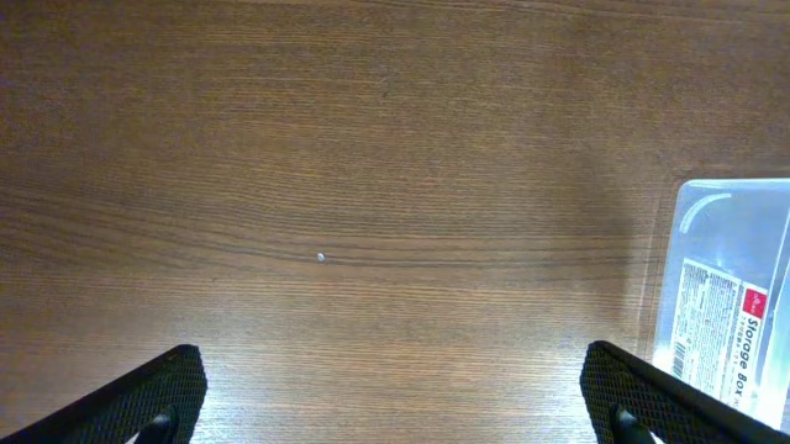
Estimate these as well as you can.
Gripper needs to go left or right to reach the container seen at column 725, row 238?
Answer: right
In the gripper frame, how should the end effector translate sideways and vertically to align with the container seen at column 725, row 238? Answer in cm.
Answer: right by 22.6 cm / down by 5.7 cm
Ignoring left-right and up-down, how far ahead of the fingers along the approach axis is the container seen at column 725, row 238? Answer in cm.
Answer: 17.1 cm
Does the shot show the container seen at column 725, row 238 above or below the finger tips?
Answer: above
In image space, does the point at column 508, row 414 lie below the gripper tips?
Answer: yes
